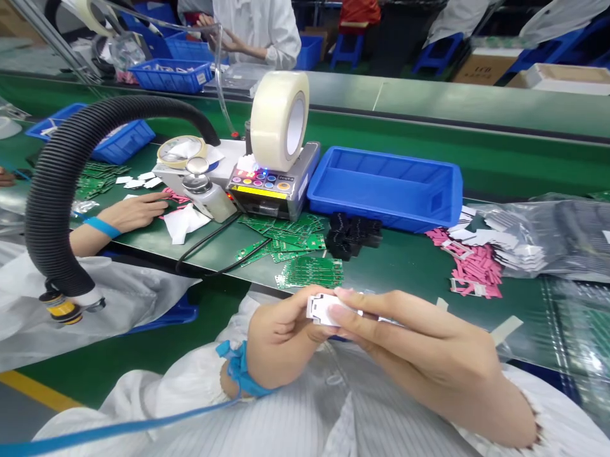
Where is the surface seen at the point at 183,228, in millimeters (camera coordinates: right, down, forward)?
(-237, 0, 357)

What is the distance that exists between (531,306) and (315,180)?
439 mm

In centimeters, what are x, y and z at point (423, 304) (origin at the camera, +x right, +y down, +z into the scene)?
(7.4, 6.5, 13.9)

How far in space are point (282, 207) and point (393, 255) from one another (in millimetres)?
231

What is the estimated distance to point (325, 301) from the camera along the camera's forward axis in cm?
15.5

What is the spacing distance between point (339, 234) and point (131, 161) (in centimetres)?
58.7

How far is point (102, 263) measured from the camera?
1.073 feet

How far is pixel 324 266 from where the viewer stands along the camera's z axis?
34.3cm

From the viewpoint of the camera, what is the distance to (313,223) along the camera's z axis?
0.390 meters

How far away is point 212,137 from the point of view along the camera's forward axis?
337mm

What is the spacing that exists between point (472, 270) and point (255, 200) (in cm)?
39.5

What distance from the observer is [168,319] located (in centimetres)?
82.4

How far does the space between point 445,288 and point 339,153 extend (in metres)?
0.378

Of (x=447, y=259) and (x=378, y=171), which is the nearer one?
(x=447, y=259)

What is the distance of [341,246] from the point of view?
353mm

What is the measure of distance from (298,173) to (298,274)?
0.213 m

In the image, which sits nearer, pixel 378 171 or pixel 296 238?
pixel 296 238

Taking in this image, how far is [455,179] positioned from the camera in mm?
387

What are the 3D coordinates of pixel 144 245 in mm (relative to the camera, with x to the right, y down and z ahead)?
(-317, 44, 354)

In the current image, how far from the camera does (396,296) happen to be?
14.3 centimetres
